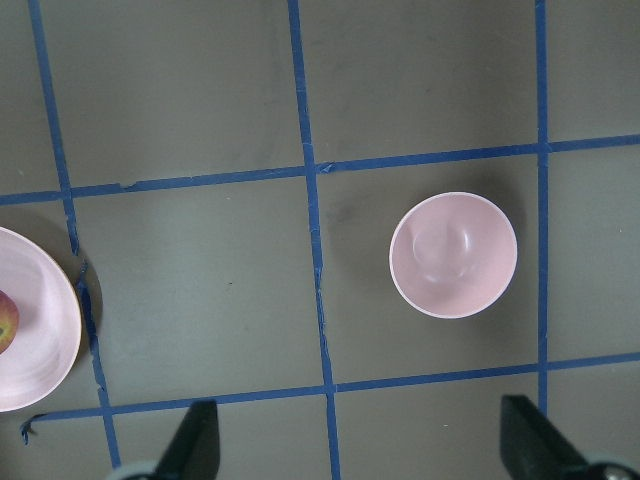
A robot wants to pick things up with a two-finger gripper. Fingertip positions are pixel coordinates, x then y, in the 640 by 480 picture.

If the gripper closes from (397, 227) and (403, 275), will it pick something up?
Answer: No

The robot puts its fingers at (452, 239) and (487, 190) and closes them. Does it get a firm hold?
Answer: Yes

